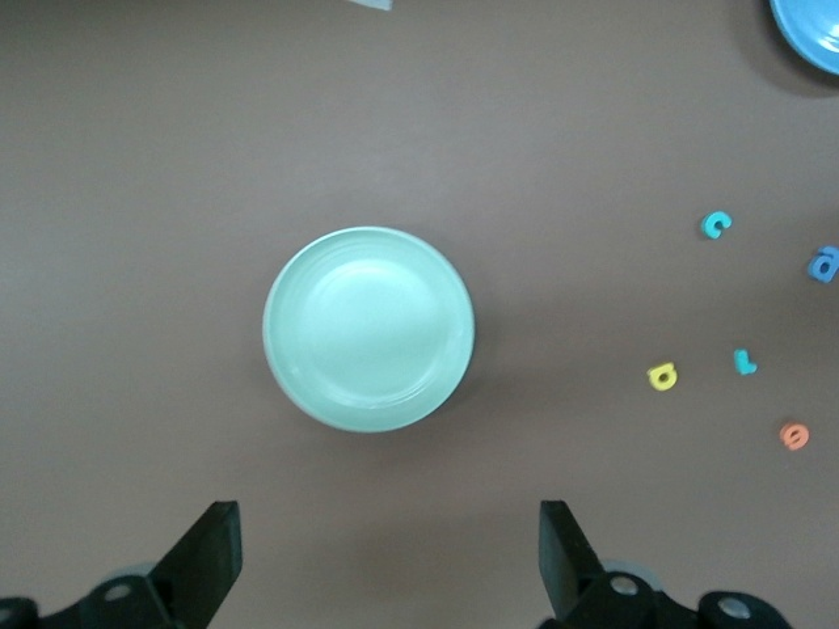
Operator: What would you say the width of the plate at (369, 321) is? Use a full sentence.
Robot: The real width of the plate at (369, 321) is roughly 19.8 cm.
